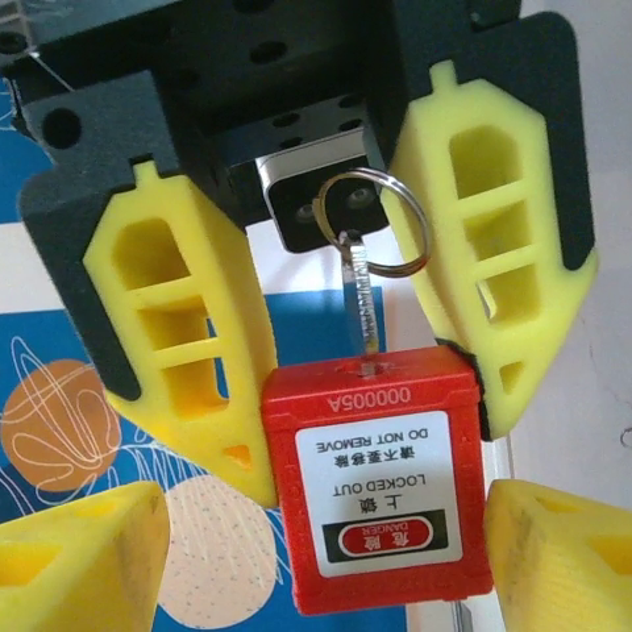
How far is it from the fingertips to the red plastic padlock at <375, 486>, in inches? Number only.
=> 0.4
